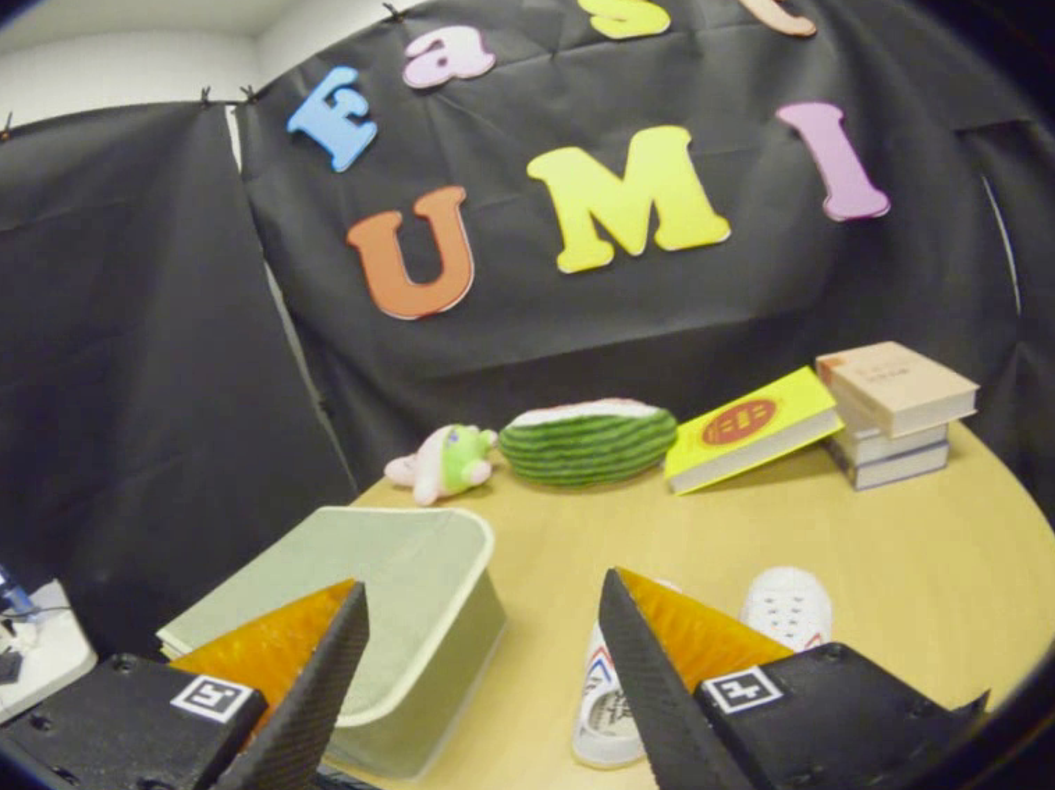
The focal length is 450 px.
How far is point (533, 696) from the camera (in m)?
0.316
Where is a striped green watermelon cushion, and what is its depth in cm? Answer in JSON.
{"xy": [588, 440], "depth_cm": 65.7}
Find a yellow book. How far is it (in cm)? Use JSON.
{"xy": [749, 429], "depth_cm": 56.5}
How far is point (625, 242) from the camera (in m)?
0.785
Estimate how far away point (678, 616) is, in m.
0.104
